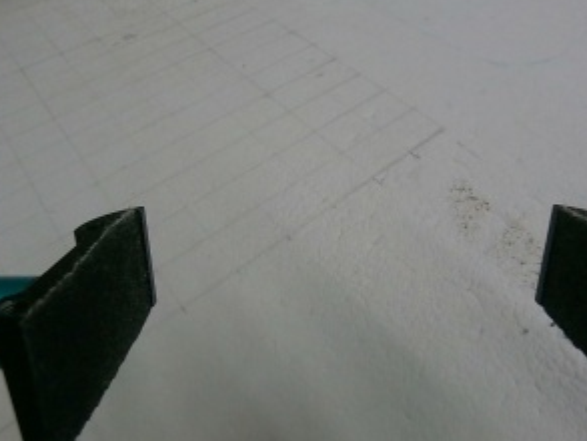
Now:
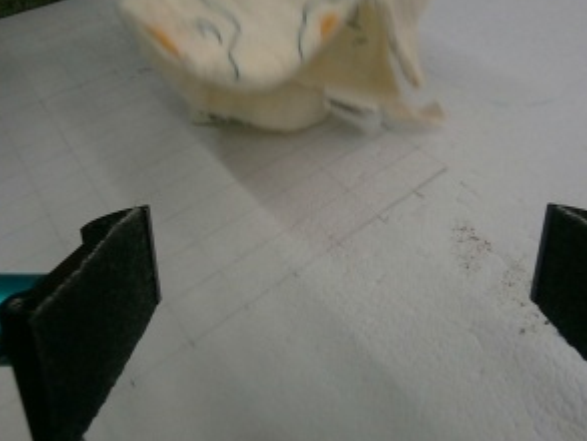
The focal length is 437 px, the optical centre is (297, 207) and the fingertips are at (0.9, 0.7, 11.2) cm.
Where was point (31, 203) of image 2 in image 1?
[14, 172]
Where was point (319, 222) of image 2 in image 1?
[312, 185]
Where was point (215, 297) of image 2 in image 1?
[206, 262]
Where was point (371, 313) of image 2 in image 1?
[367, 275]
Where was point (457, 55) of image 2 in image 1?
[454, 15]
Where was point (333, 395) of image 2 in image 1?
[329, 357]
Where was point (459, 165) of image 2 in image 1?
[456, 125]
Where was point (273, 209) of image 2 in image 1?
[264, 173]
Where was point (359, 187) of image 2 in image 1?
[353, 149]
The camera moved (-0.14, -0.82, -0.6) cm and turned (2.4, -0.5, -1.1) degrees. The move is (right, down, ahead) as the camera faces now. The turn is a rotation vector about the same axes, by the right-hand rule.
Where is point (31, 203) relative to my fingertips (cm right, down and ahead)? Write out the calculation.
Same point in image 1: (14, 172)
Lens distortion: small
Without the rotation = (14, 172) rotated by (-2.4, 0.5, 1.1) degrees = (21, 185)
Disparity in y = 185 - 203 = -18 px
Pixels from centre = 185 - 207 = -22 px
Depth = (focal length · move down - pixels from centre · move ahead) / disparity = (437 · (-0.82) - (-22) · (-0.6)) / (-18) = (-358.34 - 13.2) / (-18) = -371.54 / (-18) = 20.6 cm
Right of the camera ≈ -12.7 cm
Down from the camera ≈ -0.2 cm
Offset = (right, down, depth) - fingertips = (-12.7, -0.2, 20.6) - (0.9, 0.7, 11.2) = (-13.6, -0.9, 9.4) cm
Would closing now pinch that exact spot? no
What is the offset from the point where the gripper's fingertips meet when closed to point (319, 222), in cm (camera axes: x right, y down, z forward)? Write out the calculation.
Same point in image 1: (312, 185)
Lens distortion: small
Without the rotation = (312, 185) rotated by (-2.4, 0.5, 1.1) degrees = (316, 204)
Disparity in y = 204 - 222 = -18 px
Pixels from centre = 204 - 207 = -3 px
Depth = (focal length · move down - pixels from centre · move ahead) / disparity = (437 · (-0.82) - (-3) · (-0.6)) / (-18) = (-358.34 - 1.8) / (-18) = -360.14 / (-18) = 20.0 cm
Right of the camera = (x - centre x) · depth / focal length = (319 - 297) · 20.0 / 437 = 1.0 cm
Down from the camera = (y - centre y) · depth / focal length = (222 - 207) · 20.0 / 437 = 0.7 cm
Offset = (right, down, depth) - fingertips = (1.0, 0.7, 20.0) - (0.9, 0.7, 11.2) = (0.1, 0.0, 8.8) cm
Would closing now pinch that exact spot? no
